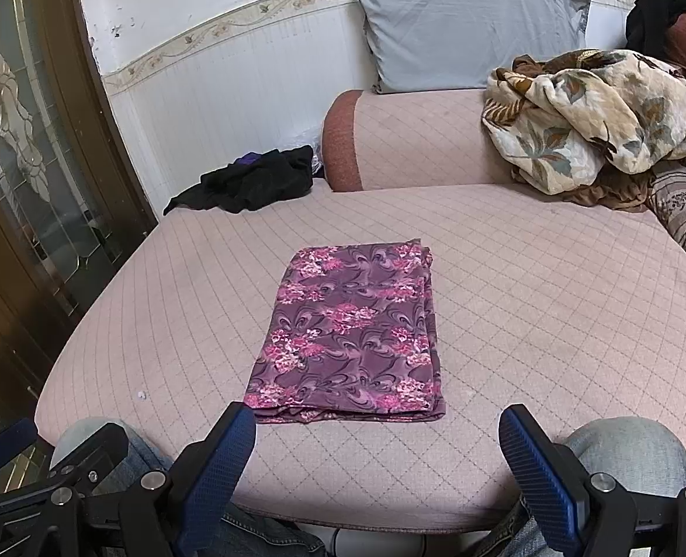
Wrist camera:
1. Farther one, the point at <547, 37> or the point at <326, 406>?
the point at <547, 37>
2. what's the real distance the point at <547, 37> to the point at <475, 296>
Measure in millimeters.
789mm
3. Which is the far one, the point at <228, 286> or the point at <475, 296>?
the point at <228, 286>
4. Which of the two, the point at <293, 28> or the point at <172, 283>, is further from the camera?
the point at <293, 28>
